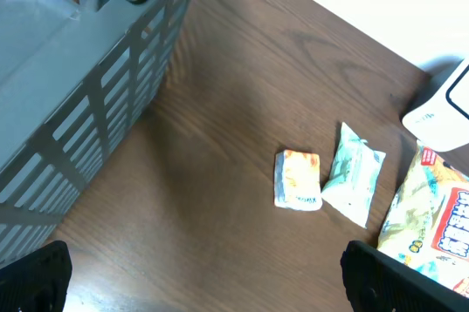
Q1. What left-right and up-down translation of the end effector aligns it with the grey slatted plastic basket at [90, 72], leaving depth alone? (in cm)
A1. left by 3.4 centimetres; up by 5.7 centimetres

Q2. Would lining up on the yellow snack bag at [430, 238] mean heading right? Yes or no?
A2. yes

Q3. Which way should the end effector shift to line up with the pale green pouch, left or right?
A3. right

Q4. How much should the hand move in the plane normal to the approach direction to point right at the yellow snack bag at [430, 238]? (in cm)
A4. right by 28.0 centimetres; down by 17.0 centimetres

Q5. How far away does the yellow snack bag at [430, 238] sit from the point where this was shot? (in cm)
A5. 34.7 centimetres

